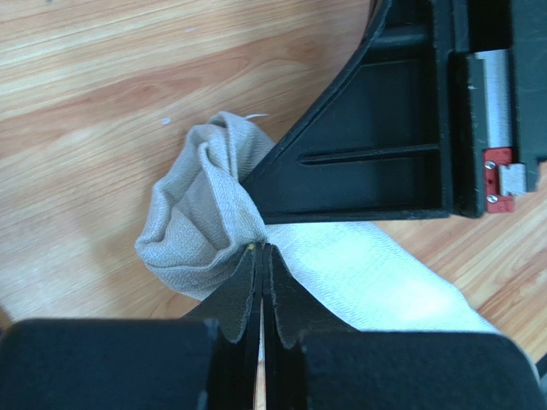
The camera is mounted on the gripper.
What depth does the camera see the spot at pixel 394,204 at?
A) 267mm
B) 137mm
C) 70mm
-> B
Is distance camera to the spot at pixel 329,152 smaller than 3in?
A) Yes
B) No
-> B
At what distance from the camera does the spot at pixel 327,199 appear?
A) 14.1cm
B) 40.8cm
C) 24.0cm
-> A
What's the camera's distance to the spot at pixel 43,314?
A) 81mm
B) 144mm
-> B
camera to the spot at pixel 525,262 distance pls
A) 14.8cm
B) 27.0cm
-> B
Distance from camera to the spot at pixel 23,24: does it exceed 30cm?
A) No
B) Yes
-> A
